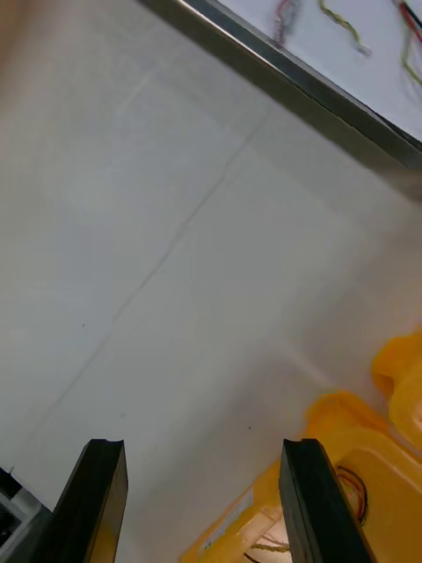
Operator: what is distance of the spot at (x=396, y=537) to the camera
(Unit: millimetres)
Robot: 283mm.
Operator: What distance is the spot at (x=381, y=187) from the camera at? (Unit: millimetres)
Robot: 250mm.
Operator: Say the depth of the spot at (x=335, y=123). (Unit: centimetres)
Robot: 25.0cm.
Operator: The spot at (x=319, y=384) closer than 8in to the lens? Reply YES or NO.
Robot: NO.
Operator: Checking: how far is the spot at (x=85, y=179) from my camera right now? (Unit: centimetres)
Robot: 28.6cm.
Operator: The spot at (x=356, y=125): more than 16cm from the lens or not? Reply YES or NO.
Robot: YES.
